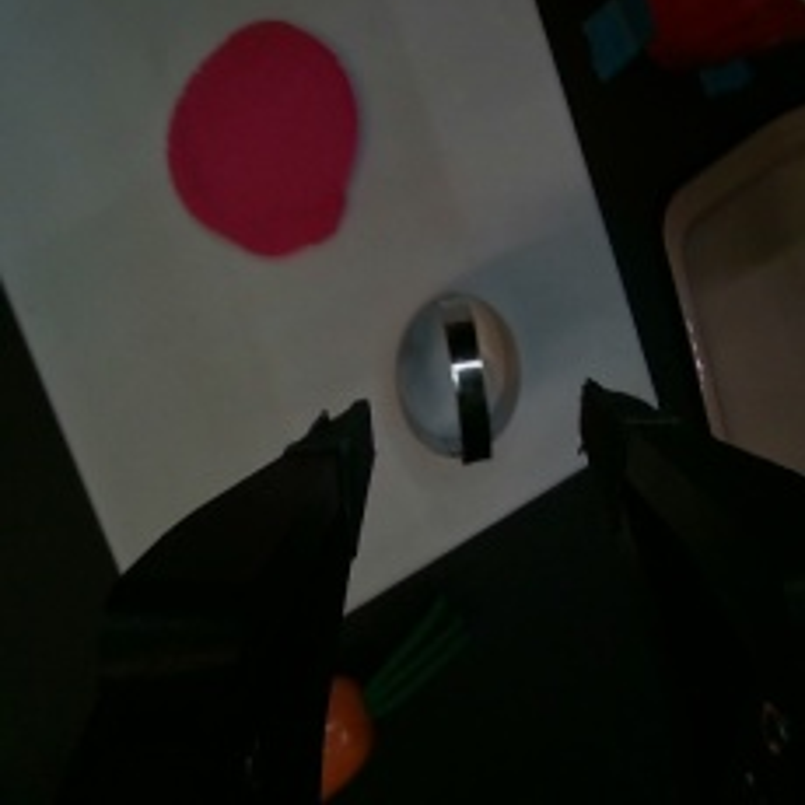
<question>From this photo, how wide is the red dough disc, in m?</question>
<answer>0.086m</answer>
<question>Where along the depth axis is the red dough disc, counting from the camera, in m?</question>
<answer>0.254m</answer>
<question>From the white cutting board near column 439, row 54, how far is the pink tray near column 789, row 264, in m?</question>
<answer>0.198m</answer>
